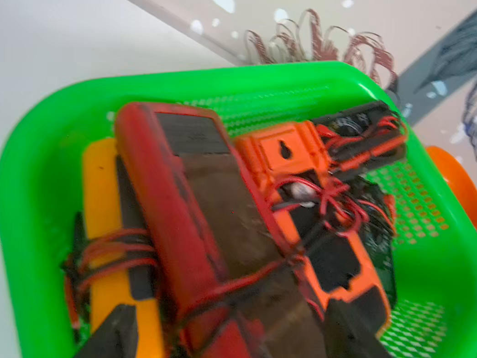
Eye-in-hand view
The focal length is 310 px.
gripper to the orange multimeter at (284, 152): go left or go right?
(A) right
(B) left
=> (A) right
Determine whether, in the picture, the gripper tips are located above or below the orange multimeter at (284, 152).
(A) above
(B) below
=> (B) below
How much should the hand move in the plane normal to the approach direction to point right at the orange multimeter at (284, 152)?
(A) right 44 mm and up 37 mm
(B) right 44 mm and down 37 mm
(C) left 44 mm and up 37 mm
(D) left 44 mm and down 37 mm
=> (B) right 44 mm and down 37 mm
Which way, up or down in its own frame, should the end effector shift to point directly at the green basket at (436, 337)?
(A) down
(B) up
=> (A) down
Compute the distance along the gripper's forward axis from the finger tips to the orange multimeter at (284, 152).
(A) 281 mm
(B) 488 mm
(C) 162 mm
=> (C) 162 mm
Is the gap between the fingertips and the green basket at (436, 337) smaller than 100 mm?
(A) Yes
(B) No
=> (B) No
